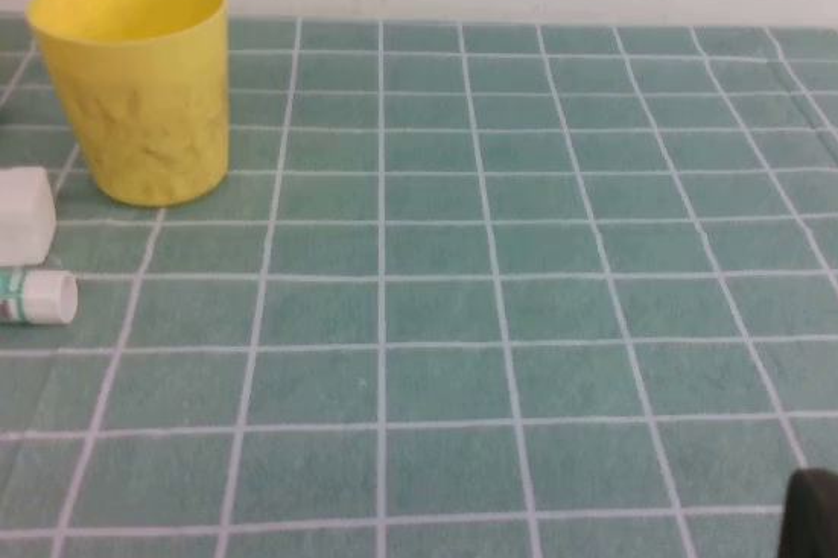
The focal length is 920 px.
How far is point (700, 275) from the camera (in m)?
0.414
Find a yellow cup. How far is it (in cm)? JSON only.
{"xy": [134, 85], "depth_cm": 36.9}
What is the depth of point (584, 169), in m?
0.475
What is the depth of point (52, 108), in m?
0.482
